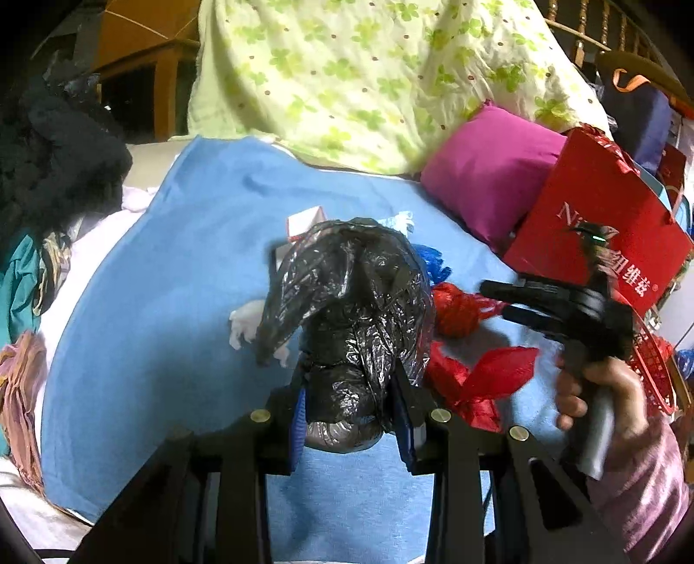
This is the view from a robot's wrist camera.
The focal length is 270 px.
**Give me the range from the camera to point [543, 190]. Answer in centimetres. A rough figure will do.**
36

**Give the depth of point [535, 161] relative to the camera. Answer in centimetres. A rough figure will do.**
40

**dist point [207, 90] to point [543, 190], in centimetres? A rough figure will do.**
109

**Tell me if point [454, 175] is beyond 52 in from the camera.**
no

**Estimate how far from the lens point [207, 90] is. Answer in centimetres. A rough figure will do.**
66

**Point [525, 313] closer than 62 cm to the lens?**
yes

